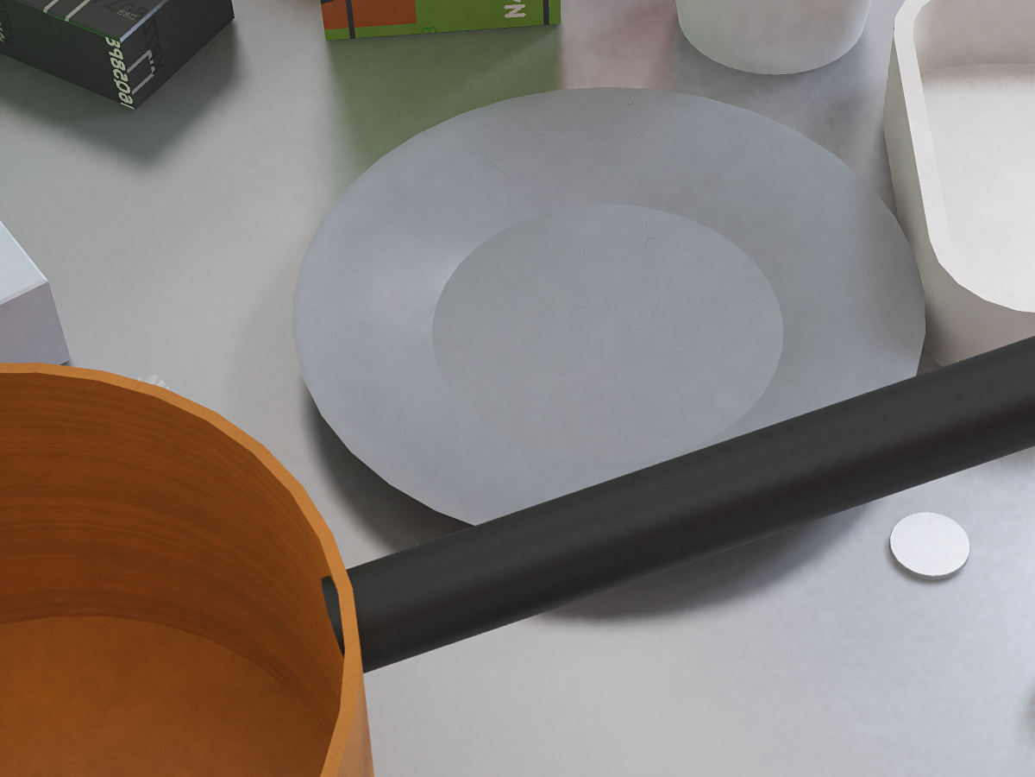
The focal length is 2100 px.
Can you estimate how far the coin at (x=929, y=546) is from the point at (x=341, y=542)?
about 15.4 centimetres
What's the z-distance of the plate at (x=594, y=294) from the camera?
about 60.5 centimetres
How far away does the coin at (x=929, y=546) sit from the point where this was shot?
about 54.5 centimetres
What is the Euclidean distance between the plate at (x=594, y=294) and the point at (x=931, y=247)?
about 9.7 centimetres
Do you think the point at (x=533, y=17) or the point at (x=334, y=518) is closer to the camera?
the point at (x=334, y=518)
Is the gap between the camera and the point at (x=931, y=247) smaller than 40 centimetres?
no
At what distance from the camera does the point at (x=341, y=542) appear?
about 55.4 centimetres
